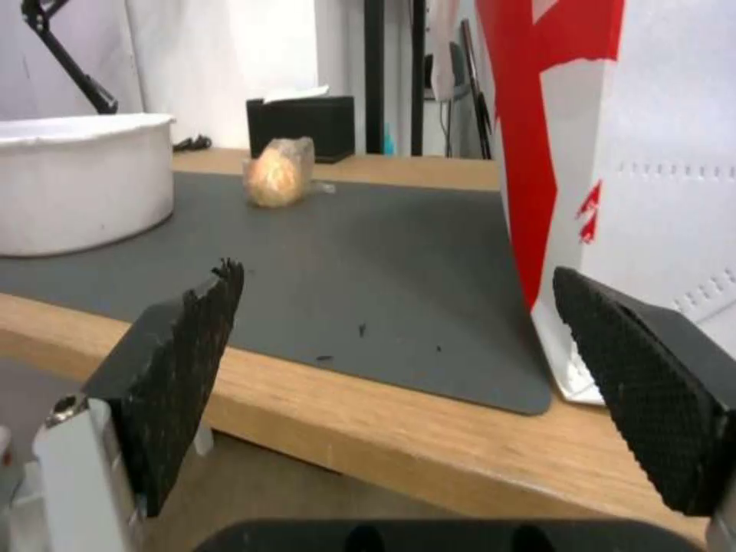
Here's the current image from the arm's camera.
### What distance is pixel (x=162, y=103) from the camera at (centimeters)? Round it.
100 cm

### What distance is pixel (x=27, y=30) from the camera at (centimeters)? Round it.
100 cm

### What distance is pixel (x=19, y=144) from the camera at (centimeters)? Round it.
33 cm

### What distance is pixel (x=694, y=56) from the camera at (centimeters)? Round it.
17 cm

